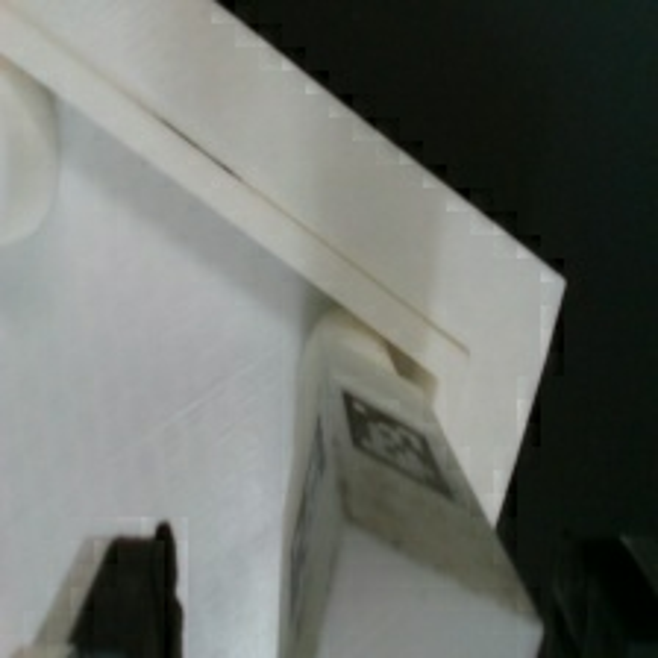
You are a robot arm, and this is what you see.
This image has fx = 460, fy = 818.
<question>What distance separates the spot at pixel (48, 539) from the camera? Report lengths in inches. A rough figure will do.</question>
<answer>approx. 6 inches</answer>
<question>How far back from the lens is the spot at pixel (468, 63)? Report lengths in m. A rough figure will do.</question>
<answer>approx. 0.15 metres</answer>
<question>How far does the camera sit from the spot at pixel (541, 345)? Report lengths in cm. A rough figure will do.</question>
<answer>approx. 13 centimetres</answer>
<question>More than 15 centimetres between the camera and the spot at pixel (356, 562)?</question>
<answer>no</answer>
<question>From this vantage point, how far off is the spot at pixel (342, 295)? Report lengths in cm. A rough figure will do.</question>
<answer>approx. 13 centimetres</answer>
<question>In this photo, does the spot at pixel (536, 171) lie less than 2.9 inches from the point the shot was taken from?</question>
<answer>no</answer>
